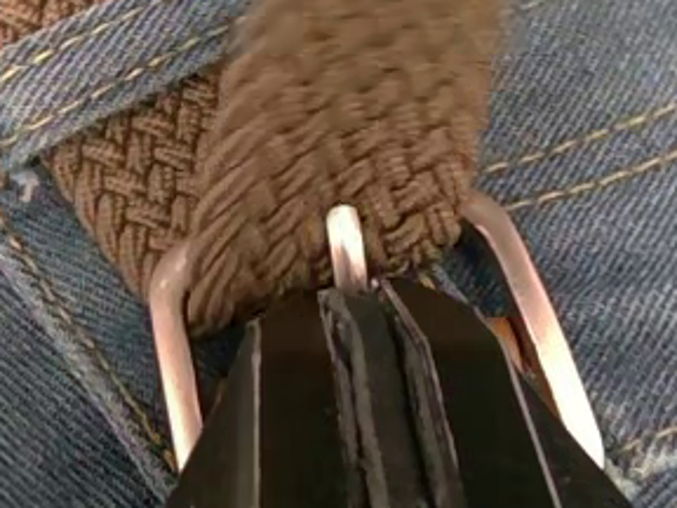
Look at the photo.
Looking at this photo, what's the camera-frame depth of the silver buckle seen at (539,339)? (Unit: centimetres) 9.2
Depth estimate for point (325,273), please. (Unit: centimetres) 9.3
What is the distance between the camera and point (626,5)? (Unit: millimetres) 119
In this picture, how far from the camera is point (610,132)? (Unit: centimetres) 11.1
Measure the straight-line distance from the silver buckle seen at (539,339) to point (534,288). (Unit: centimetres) 0.6
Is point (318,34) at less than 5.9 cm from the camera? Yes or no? no
